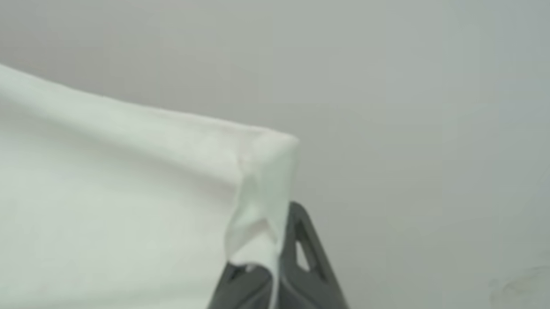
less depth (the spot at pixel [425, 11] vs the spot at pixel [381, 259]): The spot at pixel [425, 11]
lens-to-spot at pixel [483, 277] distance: 0.53 metres
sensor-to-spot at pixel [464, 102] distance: 0.41 metres
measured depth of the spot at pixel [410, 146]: 0.43 metres
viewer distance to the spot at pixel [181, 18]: 0.35 metres
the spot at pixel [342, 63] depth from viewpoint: 0.38 metres
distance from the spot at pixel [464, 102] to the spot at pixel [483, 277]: 0.25 metres
